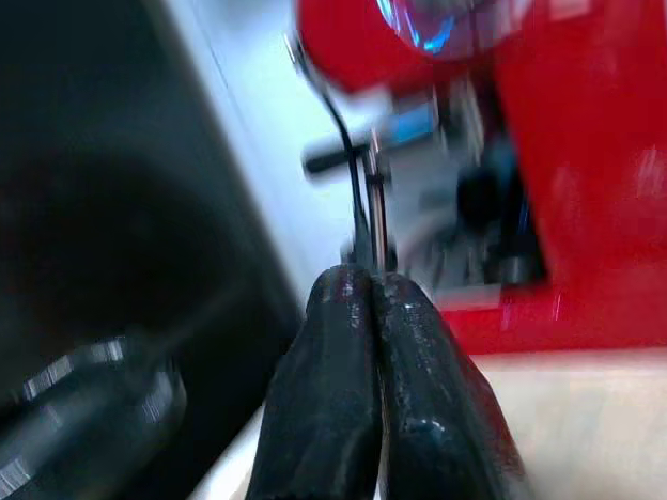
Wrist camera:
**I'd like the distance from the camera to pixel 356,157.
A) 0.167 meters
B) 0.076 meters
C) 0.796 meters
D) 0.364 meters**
D) 0.364 meters

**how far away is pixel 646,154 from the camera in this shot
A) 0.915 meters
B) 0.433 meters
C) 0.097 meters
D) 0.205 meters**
D) 0.205 meters

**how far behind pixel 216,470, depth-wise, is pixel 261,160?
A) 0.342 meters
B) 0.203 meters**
A) 0.342 meters

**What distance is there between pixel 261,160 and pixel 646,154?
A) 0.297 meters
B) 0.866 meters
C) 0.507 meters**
C) 0.507 meters

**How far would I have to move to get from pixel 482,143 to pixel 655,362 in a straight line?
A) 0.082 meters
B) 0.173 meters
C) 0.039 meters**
B) 0.173 meters

